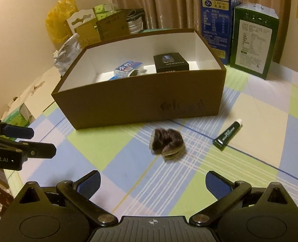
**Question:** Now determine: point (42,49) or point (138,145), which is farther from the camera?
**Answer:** point (42,49)

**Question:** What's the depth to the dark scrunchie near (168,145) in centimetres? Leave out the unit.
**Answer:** 27.1

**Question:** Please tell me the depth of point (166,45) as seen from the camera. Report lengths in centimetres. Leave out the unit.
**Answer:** 44.8

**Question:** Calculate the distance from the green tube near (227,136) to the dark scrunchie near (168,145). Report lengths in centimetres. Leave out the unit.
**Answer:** 11.8

